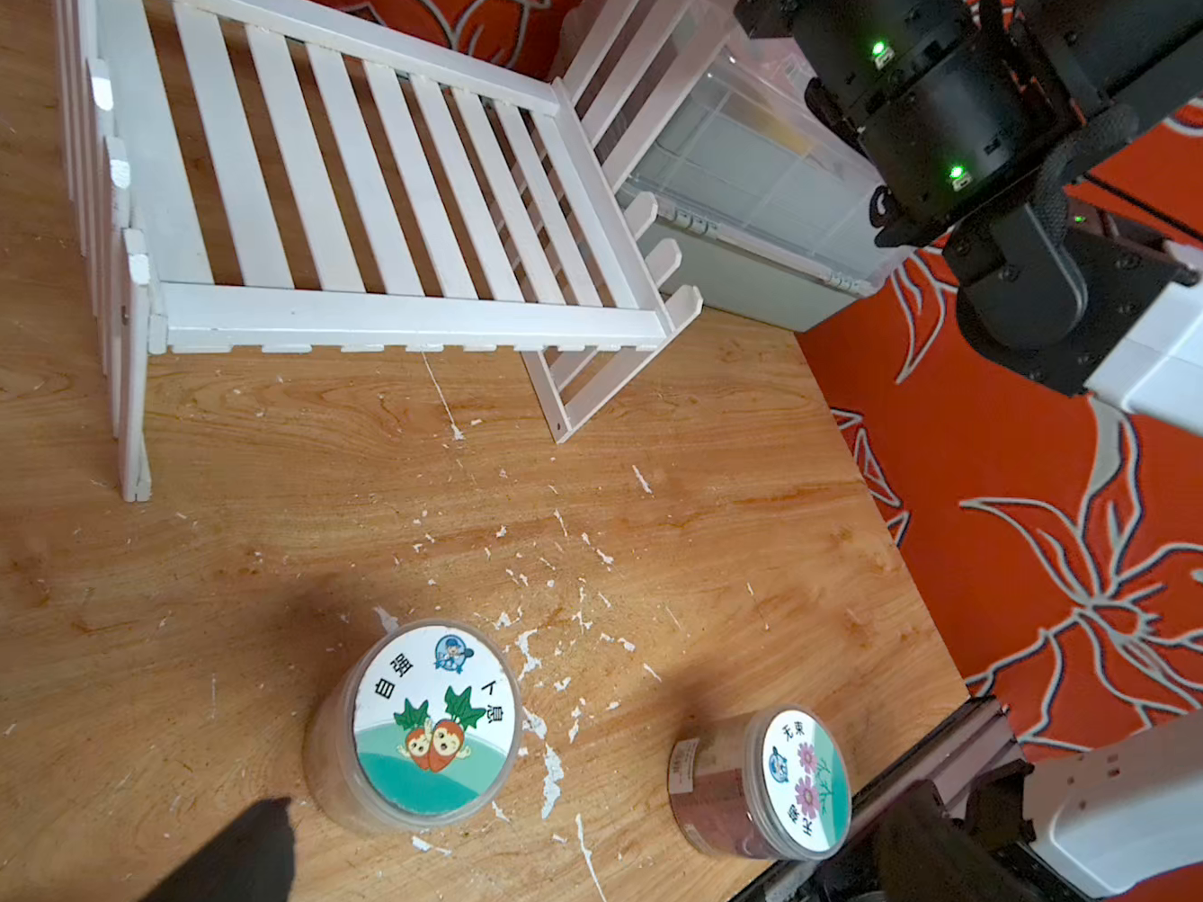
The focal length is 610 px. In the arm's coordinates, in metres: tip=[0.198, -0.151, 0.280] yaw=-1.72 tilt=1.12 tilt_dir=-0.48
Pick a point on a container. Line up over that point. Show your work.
Container: pixel (412, 735)
Going straight down, the gripper lands at: (269, 862)
Gap right in the picture ≈ 0.031 m
Gap up in the picture ≈ 0.043 m
Picture right, in the arm's axes = (cos(yaw), sin(yaw)) = (cos(-1.72), sin(-1.72)) = (-0.149, -0.989)
Picture up, in the arm's axes = (-sin(yaw), cos(yaw)) = (0.989, -0.149)
Move = gap right × picture right + gap up × picture up = 0.031 × (-0.149, -0.989) + 0.043 × (0.989, -0.149) = (0.038, -0.037) m
Target = tip + move = (0.198, -0.151) + (0.038, -0.037) = (0.236, -0.188) m
Length of the move = √(0.038² + (-0.037)²) = 0.053 m
Lined up to begin with (within 0.02 m)? 0.053 ≥ 0.02, so no
